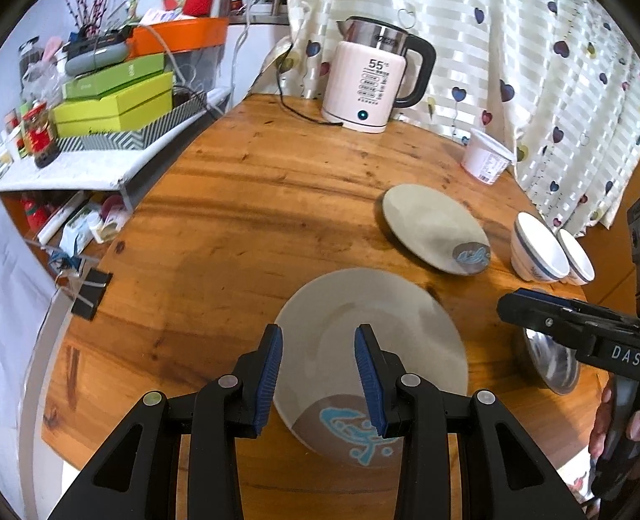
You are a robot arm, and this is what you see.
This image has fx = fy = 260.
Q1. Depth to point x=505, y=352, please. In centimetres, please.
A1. Point x=505, y=352 sits about 20.4 cm away.

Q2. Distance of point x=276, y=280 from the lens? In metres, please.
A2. I'd say 0.211 m.

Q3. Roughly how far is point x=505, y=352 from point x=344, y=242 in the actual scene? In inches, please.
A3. It comes to 8.3 in.

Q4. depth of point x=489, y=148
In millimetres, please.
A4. It's roughly 391 mm from the lens.

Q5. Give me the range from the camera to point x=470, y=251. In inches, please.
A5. The depth is 10.5 in.

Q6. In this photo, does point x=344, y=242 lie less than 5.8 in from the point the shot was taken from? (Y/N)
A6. N

